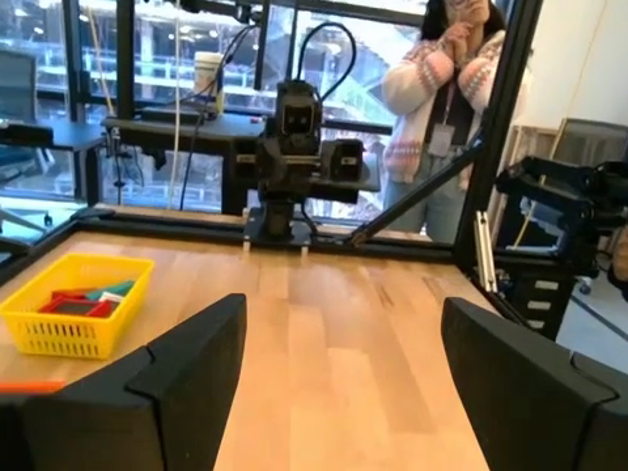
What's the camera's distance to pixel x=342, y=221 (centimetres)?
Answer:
99.9
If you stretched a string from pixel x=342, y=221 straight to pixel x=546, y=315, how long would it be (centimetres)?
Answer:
47.0
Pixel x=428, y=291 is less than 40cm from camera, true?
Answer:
No.
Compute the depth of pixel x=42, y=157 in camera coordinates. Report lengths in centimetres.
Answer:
266.6
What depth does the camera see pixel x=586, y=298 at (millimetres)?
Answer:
3045
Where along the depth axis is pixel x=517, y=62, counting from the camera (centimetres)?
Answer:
71.9
